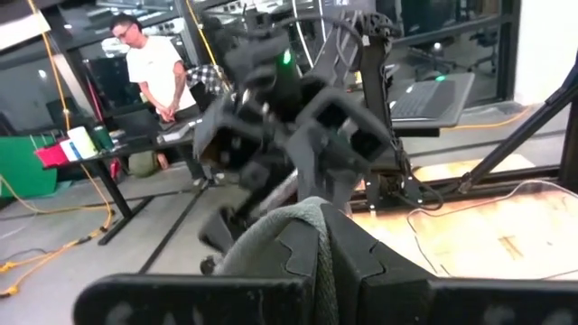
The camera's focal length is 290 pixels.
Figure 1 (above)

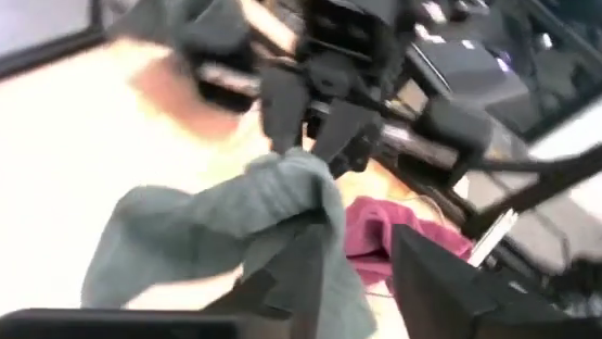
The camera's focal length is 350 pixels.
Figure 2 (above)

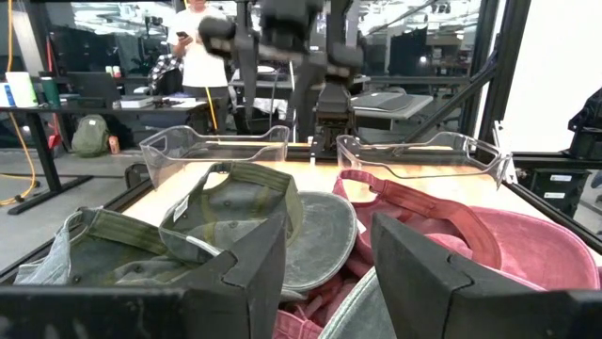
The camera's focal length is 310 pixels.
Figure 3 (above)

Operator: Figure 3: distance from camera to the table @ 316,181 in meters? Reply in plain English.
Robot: The camera's distance to the table @ 316,181 comes out to 0.67 m.
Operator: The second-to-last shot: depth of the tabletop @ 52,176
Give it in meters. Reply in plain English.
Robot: The camera's distance to the tabletop @ 52,176 comes out to 0.42 m.
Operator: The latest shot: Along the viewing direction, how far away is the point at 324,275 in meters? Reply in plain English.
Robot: Relative to the camera, the point at 324,275 sits at a depth of 0.28 m.
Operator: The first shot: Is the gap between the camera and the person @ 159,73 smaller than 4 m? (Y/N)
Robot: Y.
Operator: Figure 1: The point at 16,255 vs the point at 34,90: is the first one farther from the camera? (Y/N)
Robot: N.
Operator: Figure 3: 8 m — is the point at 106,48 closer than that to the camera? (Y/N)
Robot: Y.
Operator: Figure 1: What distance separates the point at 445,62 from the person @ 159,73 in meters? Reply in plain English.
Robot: distance from the point at 445,62 to the person @ 159,73 is roughly 3.05 m
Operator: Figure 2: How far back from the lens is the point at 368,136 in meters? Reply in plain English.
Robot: The picture puts the point at 368,136 at a depth of 0.21 m.
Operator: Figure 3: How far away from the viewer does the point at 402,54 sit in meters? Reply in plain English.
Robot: From where the picture was taken, the point at 402,54 is about 3.51 m away.
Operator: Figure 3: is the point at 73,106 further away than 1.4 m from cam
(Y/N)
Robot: Y.
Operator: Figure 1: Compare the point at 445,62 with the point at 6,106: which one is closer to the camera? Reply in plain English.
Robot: In the depth comparison of the point at 445,62 and the point at 6,106, the closer one is the point at 445,62.
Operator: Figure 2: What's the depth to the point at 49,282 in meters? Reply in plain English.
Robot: The picture puts the point at 49,282 at a depth of 0.36 m.
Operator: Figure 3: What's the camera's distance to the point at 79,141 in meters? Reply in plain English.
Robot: The camera is separated from the point at 79,141 by 3.88 m.
